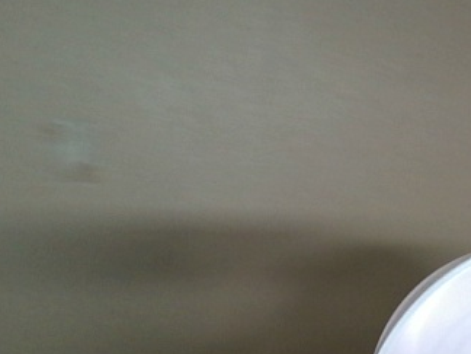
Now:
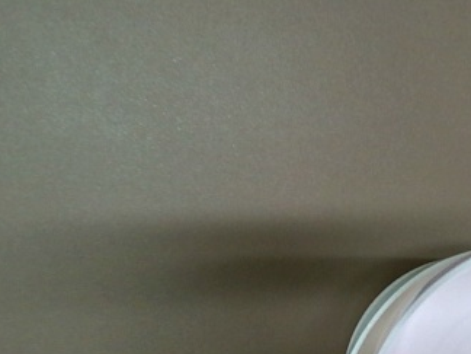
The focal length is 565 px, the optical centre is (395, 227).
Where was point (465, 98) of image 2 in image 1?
out of view
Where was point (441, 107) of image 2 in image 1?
out of view
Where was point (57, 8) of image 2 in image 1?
out of view
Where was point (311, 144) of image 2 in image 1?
out of view
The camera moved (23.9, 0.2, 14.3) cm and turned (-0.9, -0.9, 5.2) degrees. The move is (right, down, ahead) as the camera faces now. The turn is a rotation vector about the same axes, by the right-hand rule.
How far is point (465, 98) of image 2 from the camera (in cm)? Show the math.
In image 1: out of view, so can't triangulate
Depth: about 24.3 cm
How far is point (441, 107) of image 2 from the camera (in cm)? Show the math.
In image 1: out of view, so can't triangulate
Depth: about 24.0 cm
